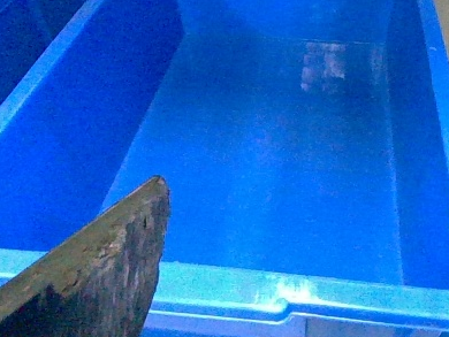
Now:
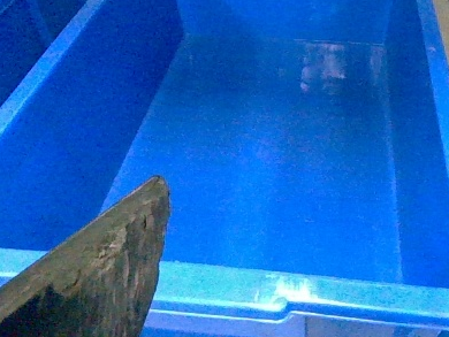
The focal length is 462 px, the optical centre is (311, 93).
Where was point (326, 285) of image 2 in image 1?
[326, 286]
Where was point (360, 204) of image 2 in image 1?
[361, 204]
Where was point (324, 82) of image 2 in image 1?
[324, 81]
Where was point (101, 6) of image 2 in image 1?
[102, 4]
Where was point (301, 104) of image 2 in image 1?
[301, 103]
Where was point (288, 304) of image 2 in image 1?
[288, 305]
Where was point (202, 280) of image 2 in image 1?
[201, 279]
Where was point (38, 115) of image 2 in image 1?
[38, 114]
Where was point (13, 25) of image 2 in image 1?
[13, 24]
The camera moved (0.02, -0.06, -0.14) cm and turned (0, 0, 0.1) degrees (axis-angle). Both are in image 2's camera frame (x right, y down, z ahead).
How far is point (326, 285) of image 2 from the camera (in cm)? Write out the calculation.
Match in image 1: (326, 286)
Lens distortion: small
Corrected for the turn = (326, 286) rotated by (0, 0, -0.1) degrees = (326, 286)
Shift in y = 286 - 285 = 1 px, too small to triangulate
Depth by eye ≈ 23.7 cm
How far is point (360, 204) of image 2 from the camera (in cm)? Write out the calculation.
Match in image 1: (361, 204)
Lens distortion: small
Corrected for the turn = (361, 204) rotated by (0, 0, -0.1) degrees = (361, 204)
Shift in x = 361 - 360 = 1 px, too small to triangulate
Depth by eye ≈ 48.6 cm
